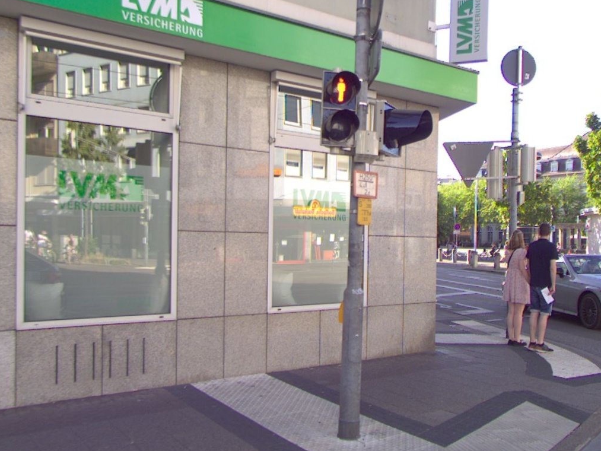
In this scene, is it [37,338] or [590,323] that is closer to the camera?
[37,338]

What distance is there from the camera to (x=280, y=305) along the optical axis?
6.62 metres

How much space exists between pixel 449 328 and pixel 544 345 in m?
1.97

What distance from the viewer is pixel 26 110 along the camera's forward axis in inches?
203

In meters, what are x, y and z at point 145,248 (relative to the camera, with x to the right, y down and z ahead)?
(-1.51, 0.22, 5.75)

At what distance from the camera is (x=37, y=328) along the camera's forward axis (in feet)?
16.9

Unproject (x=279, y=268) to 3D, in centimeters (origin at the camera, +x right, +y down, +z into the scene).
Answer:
(-24, 48, 673)

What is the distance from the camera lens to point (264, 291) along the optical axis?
6499mm

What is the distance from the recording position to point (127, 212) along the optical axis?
5.66m

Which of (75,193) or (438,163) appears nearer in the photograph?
(75,193)

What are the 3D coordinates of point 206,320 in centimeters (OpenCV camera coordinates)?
(-97, 95, 608)

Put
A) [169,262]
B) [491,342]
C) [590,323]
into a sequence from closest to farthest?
[169,262] → [491,342] → [590,323]

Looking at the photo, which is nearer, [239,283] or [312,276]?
[239,283]

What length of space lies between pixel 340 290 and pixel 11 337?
3771 mm

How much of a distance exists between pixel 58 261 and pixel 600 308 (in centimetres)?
968

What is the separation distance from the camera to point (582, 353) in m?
8.17

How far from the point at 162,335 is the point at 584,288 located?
29.3ft

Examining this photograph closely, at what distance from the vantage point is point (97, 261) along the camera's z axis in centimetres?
551

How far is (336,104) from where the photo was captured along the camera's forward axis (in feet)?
14.6

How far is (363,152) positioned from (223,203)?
2184mm

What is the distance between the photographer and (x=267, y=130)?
6538mm

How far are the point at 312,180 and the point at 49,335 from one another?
3.27 meters

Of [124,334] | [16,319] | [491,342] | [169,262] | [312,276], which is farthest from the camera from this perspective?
[491,342]
